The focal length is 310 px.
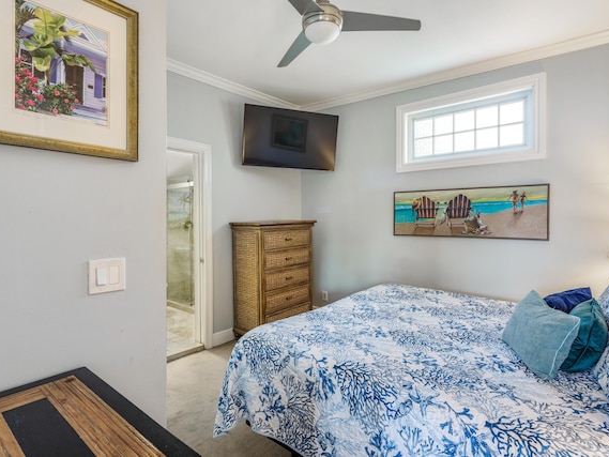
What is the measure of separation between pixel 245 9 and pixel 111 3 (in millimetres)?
1342

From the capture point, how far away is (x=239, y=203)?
3551 mm

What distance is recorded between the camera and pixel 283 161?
358cm

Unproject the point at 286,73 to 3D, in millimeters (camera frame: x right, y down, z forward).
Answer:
(-186, -1561, 3163)

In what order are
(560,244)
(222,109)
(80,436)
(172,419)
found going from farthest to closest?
(222,109) > (560,244) > (172,419) > (80,436)

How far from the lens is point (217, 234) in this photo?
333 cm

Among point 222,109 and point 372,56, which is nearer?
point 372,56

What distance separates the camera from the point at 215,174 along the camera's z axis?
330 cm

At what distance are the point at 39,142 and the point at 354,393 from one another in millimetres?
1449

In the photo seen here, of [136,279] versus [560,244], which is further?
[560,244]

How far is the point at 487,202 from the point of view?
2954 mm

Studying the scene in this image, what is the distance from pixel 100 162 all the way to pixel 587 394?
6.49 ft

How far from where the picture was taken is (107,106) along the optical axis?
1056 mm

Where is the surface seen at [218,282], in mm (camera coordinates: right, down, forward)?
(-919, 572, 3350)

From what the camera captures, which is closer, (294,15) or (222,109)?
(294,15)

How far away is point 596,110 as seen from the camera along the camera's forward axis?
252 centimetres

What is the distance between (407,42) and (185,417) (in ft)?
10.8

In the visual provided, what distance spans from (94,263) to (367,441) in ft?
4.05

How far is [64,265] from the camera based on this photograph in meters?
0.99

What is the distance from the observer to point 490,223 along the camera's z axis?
2.94m

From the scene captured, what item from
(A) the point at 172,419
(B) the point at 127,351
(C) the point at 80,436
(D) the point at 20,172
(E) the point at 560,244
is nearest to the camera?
(C) the point at 80,436

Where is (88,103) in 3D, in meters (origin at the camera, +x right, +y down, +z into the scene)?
(-0.71, -0.41, 1.01)

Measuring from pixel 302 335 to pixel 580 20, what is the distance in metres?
2.95
